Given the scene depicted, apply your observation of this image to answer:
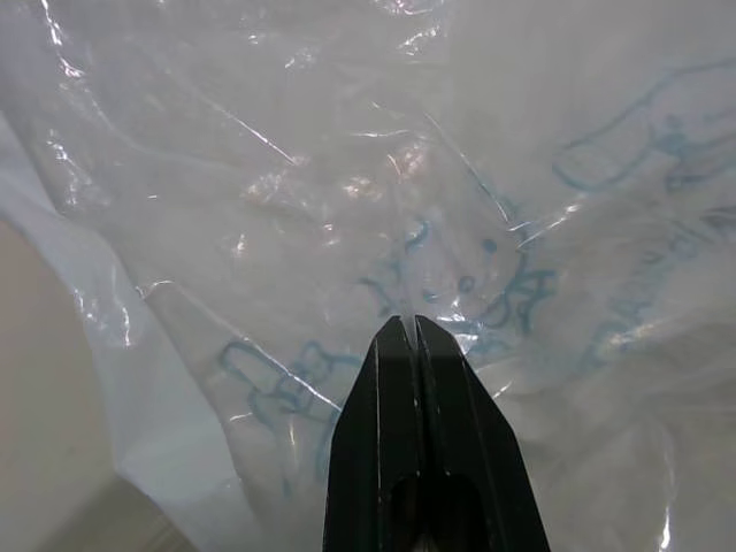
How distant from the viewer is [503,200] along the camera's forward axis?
0.463 feet

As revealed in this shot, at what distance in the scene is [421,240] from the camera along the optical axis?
0.135 metres

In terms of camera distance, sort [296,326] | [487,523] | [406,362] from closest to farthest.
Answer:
1. [487,523]
2. [406,362]
3. [296,326]

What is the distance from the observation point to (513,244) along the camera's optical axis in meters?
0.138

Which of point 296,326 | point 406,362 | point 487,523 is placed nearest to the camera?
point 487,523

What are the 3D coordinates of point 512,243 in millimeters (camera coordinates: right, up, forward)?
(43, 8, 138)

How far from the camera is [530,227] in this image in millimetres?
140

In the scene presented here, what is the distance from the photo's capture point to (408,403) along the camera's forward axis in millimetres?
75

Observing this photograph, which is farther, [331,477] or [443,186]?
[443,186]

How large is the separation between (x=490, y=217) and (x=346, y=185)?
44mm

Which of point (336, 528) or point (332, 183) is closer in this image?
point (336, 528)

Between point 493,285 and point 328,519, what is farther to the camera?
point 493,285

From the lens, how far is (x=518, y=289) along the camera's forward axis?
137 millimetres

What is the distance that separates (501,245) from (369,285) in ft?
0.135

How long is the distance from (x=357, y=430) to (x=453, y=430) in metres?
0.015

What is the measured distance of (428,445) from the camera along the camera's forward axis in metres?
0.072

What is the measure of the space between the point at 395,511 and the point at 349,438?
0.012m

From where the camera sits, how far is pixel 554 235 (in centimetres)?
14.0

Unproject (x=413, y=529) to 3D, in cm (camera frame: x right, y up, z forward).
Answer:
(0.7, -3.9, 6.9)

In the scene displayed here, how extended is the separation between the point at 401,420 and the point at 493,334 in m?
0.070

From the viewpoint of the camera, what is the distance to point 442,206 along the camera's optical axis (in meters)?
0.138

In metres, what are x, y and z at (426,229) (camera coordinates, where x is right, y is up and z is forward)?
(0.017, 0.012, 0.136)

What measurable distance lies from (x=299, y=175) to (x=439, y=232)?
1.77 inches
